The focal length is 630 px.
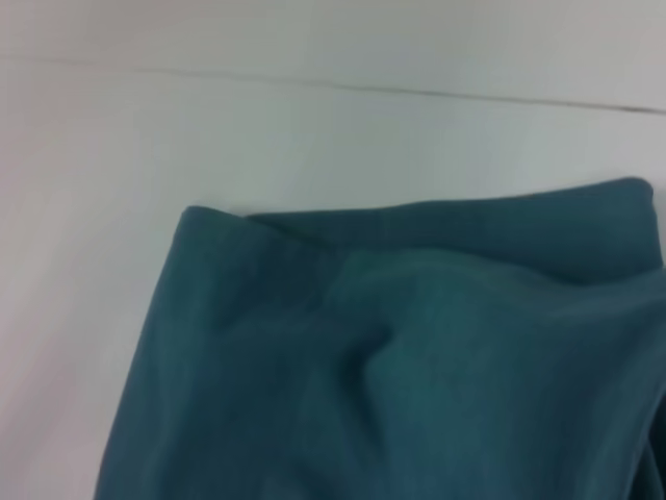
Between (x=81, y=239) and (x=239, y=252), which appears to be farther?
(x=81, y=239)

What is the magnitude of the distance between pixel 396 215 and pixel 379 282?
0.153 ft

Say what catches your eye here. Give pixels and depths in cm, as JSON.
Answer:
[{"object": "blue shirt", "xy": [416, 396], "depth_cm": 26.5}]

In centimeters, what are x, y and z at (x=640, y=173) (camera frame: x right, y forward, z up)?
(14.7, 31.0, 3.8)

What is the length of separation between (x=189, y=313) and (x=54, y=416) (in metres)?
0.12

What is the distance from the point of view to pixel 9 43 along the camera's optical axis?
58.0cm

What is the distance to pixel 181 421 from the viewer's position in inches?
10.89

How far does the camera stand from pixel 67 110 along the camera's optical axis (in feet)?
1.63

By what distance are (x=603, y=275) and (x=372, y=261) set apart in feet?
0.36

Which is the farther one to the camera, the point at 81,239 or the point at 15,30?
the point at 15,30

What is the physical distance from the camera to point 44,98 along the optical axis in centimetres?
51.7

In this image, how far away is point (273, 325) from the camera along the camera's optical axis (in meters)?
0.30

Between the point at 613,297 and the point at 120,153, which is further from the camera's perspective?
the point at 120,153

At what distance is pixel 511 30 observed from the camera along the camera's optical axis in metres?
0.38

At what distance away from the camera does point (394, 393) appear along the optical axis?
272mm

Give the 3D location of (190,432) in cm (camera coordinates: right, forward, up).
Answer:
(-6.4, 27.4, -7.8)

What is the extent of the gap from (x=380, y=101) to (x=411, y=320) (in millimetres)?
161

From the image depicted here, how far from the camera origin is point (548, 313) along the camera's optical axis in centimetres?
26.5
